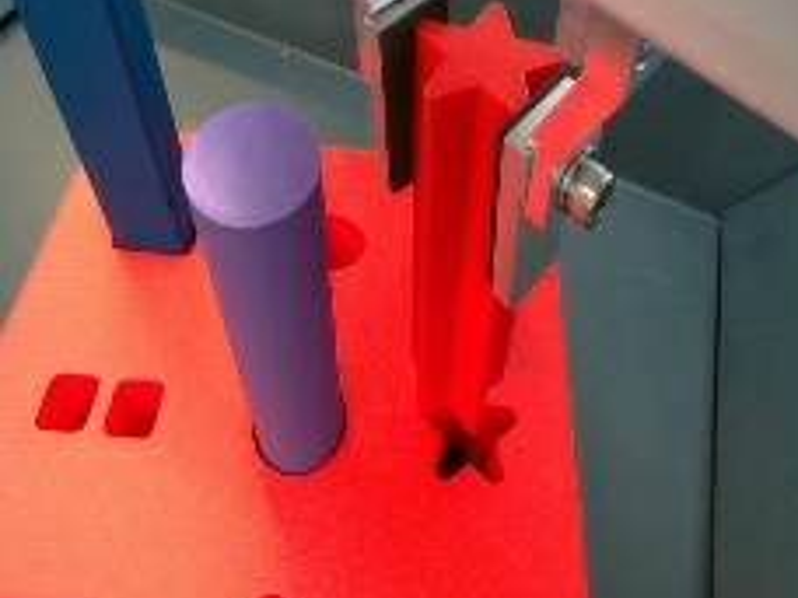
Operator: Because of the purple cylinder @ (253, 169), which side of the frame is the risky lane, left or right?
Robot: Left
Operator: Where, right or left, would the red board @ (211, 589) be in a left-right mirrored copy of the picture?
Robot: Right
